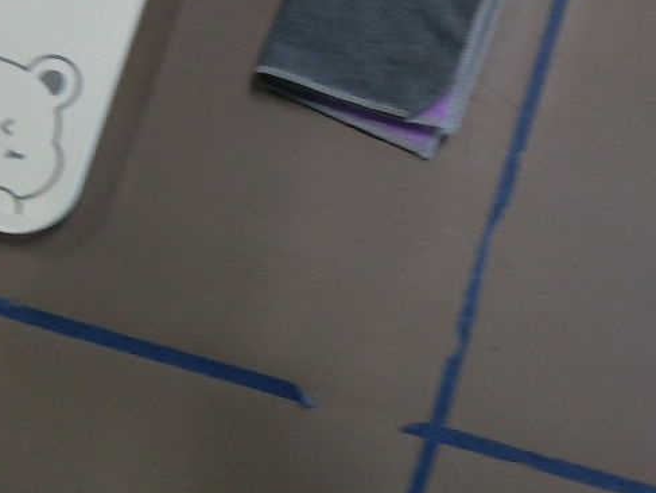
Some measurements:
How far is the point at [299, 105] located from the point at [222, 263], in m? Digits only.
0.109
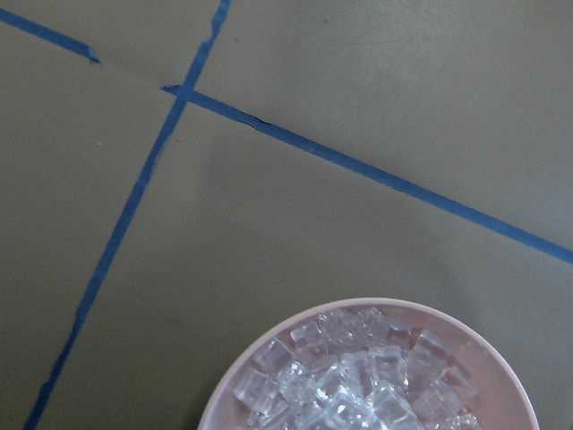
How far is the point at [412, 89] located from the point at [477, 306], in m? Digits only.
0.188
